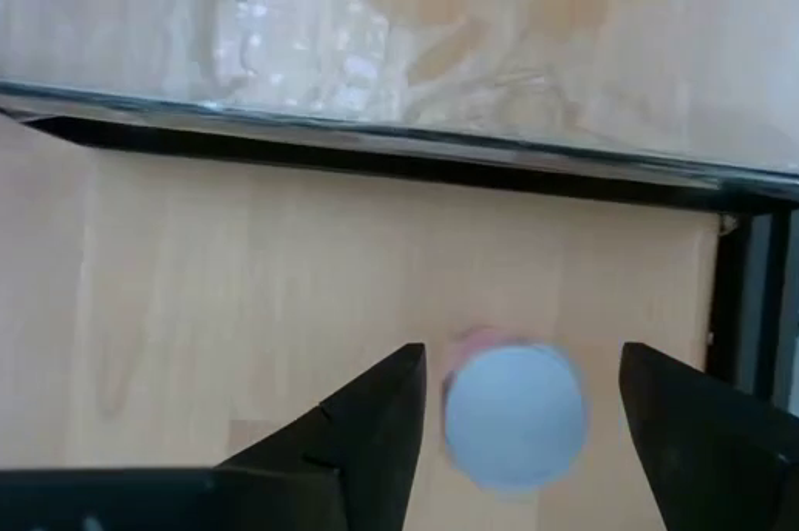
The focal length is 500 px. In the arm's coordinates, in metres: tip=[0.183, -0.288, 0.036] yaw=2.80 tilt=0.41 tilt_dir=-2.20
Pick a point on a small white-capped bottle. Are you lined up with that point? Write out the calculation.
Small white-capped bottle: pixel (512, 417)
Where the gripper would land: (520, 370)
Gap right in the image ≈ -0.005 m
Gap up in the image ≈ -0.006 m
Image right, in the arm's axes = (cos(yaw), sin(yaw)) = (cos(2.80), sin(2.80)) = (-0.942, 0.335)
Image up, in the arm's axes = (-sin(yaw), cos(yaw)) = (-0.335, -0.942)
Move = gap right × image right + gap up × image up = -0.005 × (-0.942, 0.335) + (-0.006) × (-0.335, -0.942) = (0.007, 0.004) m
New position = tip + move = (0.183, -0.288) + (0.007, 0.004) = (0.190, -0.284) m
Distance to move = √(0.007² + 0.004²) = 0.008 m
Lined up (within 0.02 m)? 0.008 < 0.02, so yes
